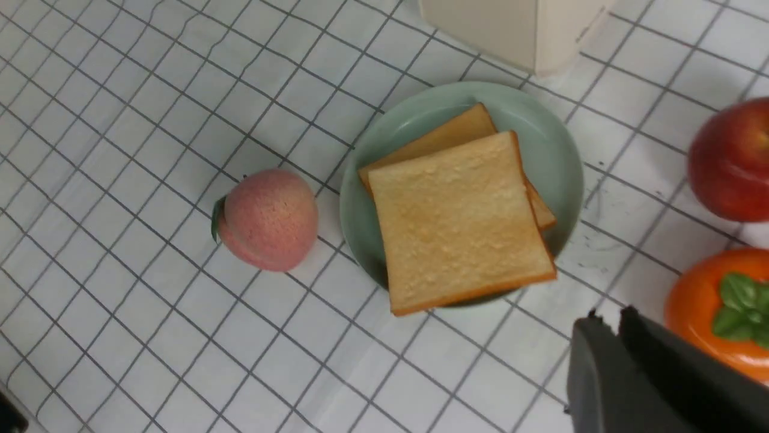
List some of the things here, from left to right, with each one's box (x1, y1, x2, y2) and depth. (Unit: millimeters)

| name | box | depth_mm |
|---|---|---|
| pink peach | [212, 169, 318, 271] | 397 |
| green plate | [340, 82, 583, 289] | 415 |
| toasted bread slice | [359, 103, 556, 230] | 429 |
| toasted bread slice | [369, 131, 556, 316] | 391 |
| beige box | [419, 0, 614, 76] | 361 |
| orange persimmon | [664, 248, 769, 384] | 320 |
| red apple | [688, 97, 769, 222] | 328 |

